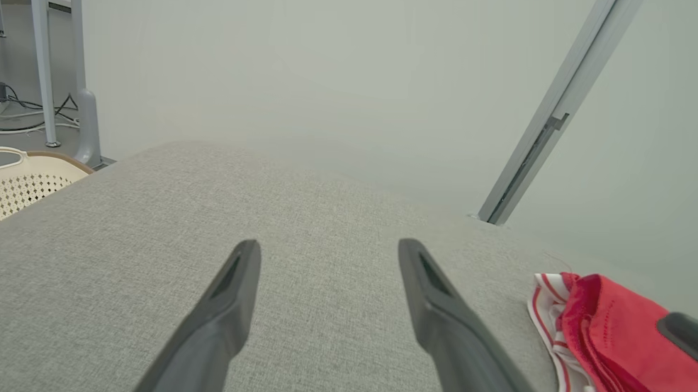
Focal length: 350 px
The camera sees the basket at (5, 196) at a depth of 654 millimeters.
Judging by eye, the wall at (309, 61) is 719 millimeters from the camera.
The distance from the camera to the point at (280, 146) is 798 millimeters.
In this image, the depth of the point at (473, 231) is roughly 425 millimeters.
Out of the point at (694, 25) and the point at (182, 245), closest to the camera is the point at (182, 245).
The point at (565, 134) lies at roughly 707 millimeters from the camera.
Looking through the camera, the point at (89, 198) is about 290 millimeters away.
